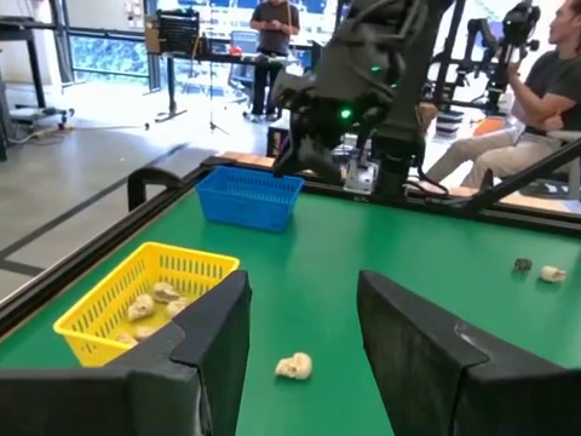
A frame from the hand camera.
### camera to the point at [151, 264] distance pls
Depth: 0.434 metres.

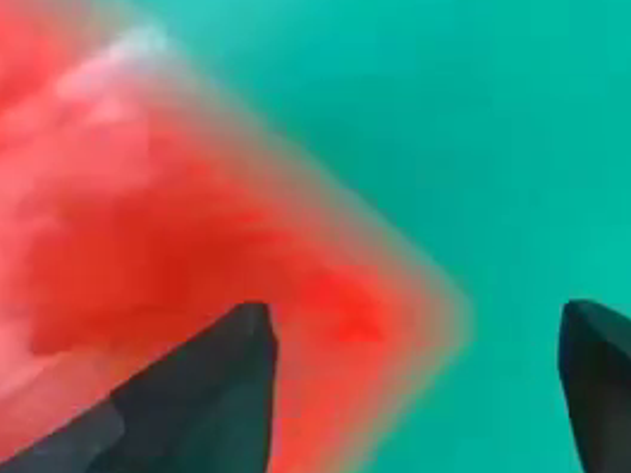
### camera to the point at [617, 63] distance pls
Depth: 0.211 metres.

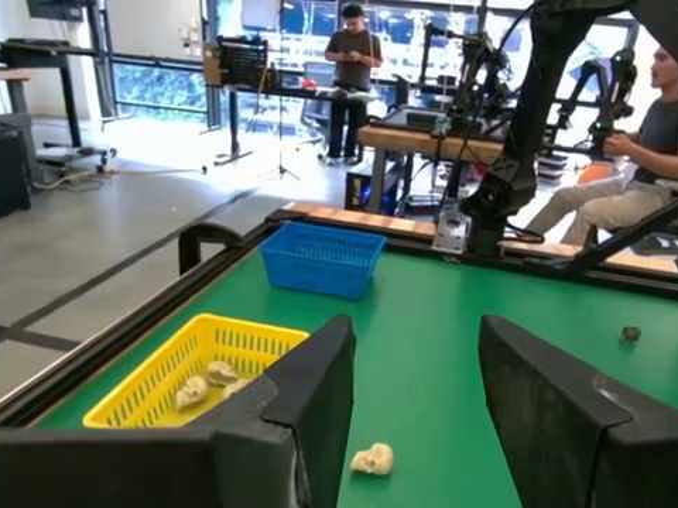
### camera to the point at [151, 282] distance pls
Depth: 2.254 metres.

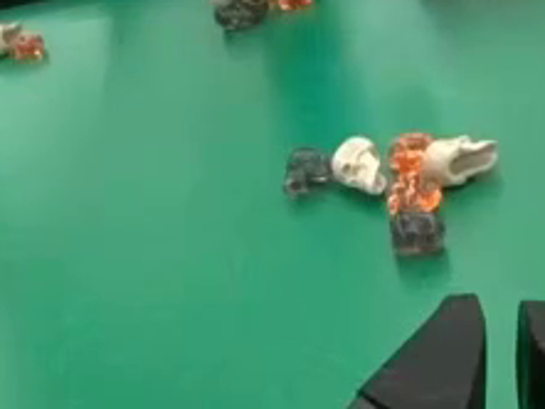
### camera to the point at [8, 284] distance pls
Depth: 0.430 metres.

